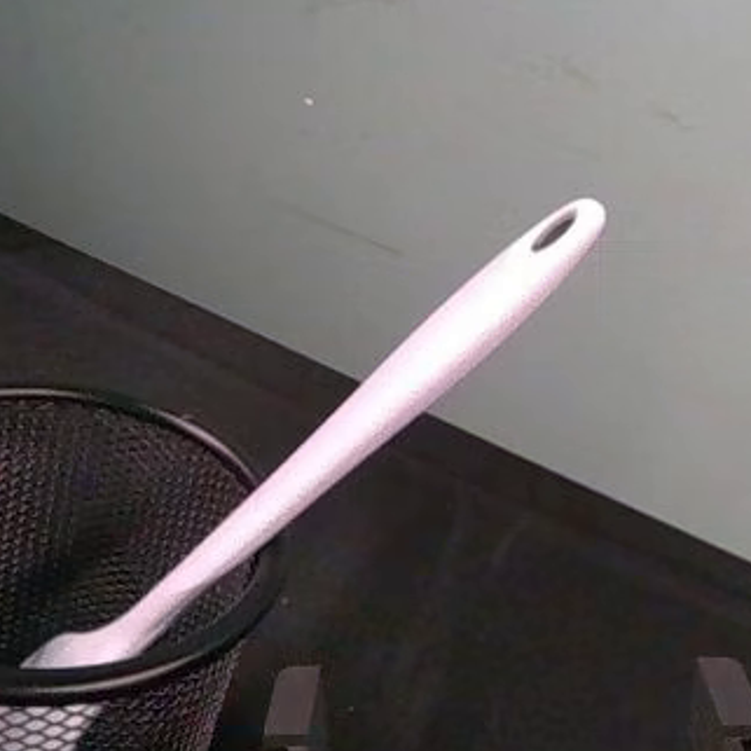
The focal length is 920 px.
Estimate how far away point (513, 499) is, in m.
0.399
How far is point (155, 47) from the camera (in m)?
0.771
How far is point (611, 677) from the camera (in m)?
0.330
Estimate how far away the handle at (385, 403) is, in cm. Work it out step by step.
True size ≈ 13.1 cm
Edge pixels: (127, 645), (599, 204)
Apparent size = sqrt((599 - 127)^2 + (645 - 204)^2) = 646 px
Distance from the camera = focal length * true size / apparent size = 920 * 13.1 / 646 = 18.7 cm
